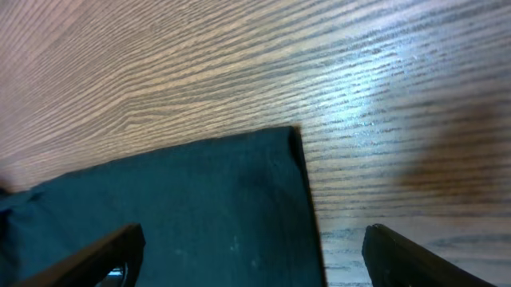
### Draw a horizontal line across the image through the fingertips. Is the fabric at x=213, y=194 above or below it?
above

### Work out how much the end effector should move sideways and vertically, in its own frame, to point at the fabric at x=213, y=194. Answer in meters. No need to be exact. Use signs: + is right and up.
(-0.03, -0.03)

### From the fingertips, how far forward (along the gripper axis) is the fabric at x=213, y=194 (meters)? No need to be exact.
0.06

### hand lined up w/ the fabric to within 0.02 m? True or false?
false

